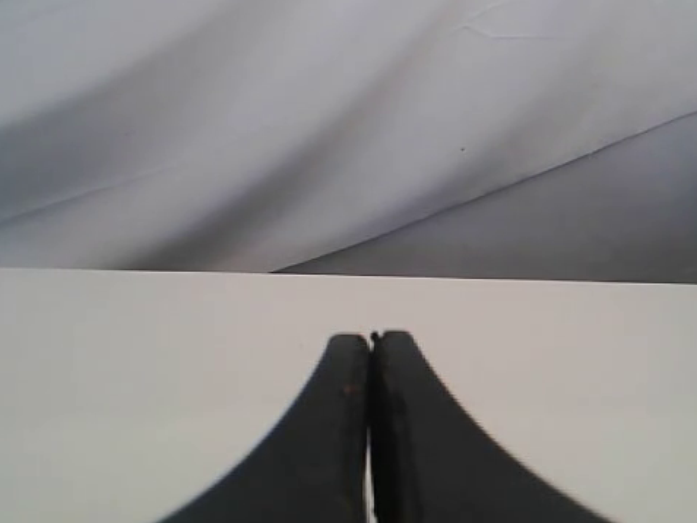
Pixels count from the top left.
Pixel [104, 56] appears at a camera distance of 34.5 inches.
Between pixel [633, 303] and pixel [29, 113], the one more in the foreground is pixel [633, 303].
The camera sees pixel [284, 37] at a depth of 34.5 inches.
